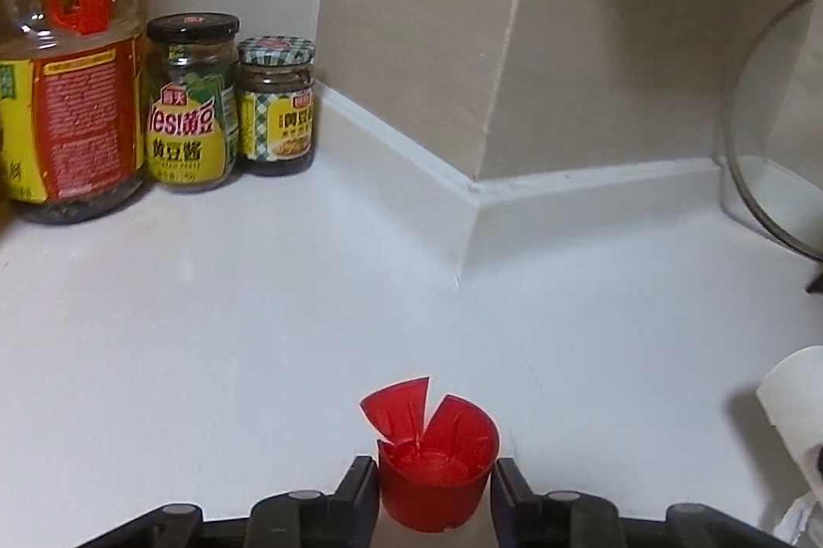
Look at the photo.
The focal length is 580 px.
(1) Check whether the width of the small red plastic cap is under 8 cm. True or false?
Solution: true
